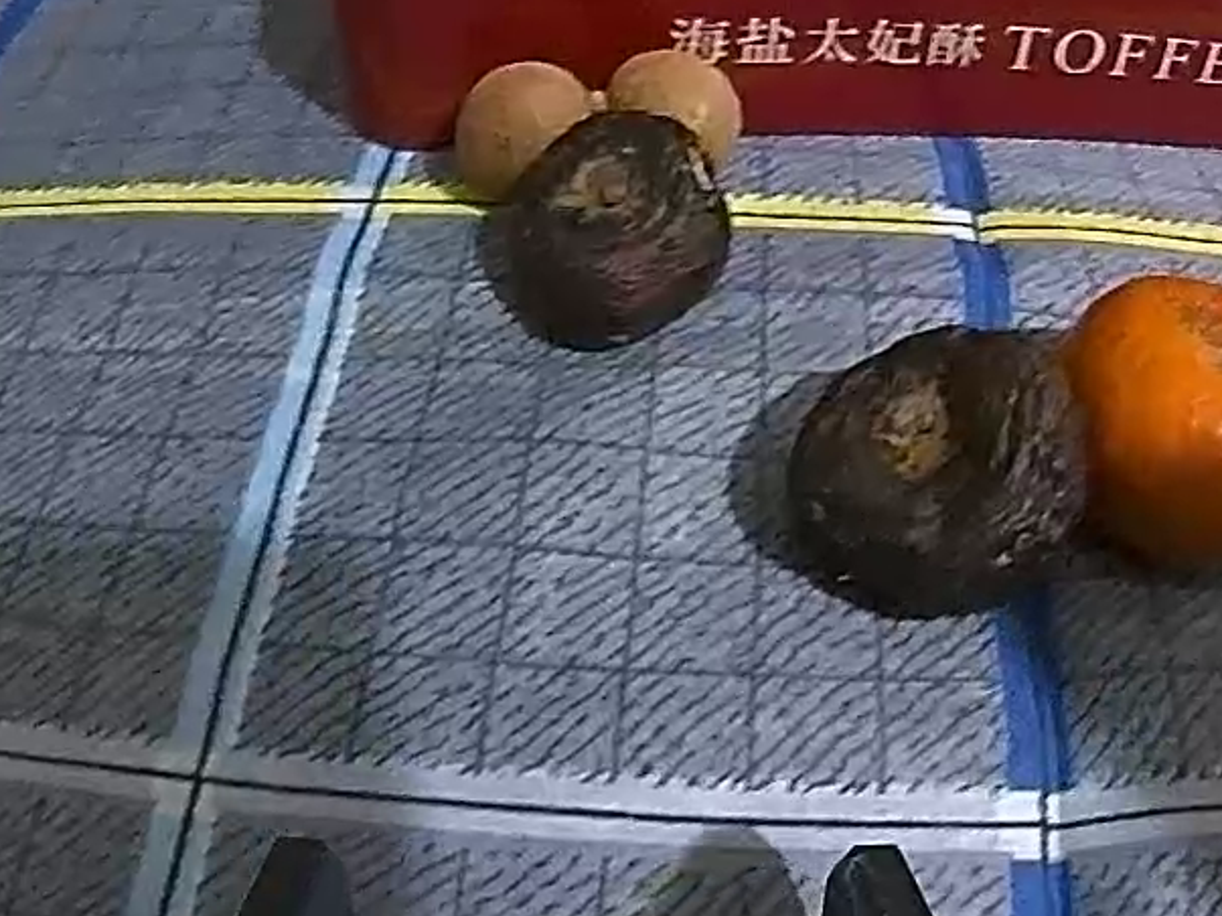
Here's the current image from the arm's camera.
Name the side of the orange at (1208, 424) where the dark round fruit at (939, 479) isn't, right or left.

right

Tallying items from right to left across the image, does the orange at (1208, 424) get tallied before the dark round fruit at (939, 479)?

yes

